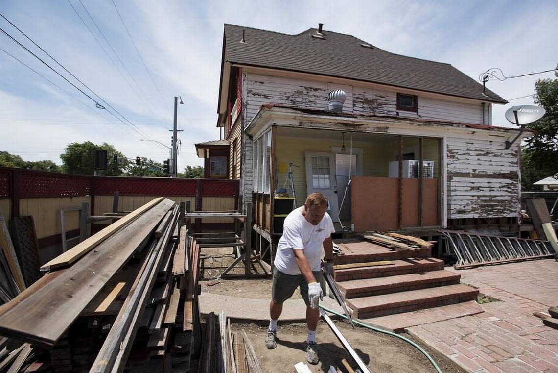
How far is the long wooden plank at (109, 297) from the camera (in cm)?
177.7
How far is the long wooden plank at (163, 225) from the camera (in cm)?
383.8
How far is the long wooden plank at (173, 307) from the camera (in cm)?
207.8
